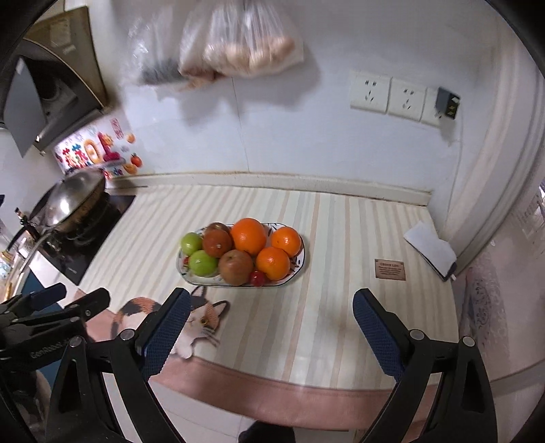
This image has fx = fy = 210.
Check whether the spot at (113, 225) lies at a greater depth than the plate seen at (300, 262). Write 1 for yes and 0 for no.
1
Estimate how far from the lens the spot at (382, 357) is. No need to be exact.
0.07 m from the camera.
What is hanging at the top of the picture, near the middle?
It is a see-through bag with roundish things inside.
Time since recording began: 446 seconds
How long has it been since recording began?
It has been 446 seconds since recording began.
How far is the spot at (246, 405) from me, looking through this camera? No need to be exact.
About 0.26 m.
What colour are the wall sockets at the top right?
White
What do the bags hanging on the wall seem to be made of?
They seem to be made of thin, clear plastic.
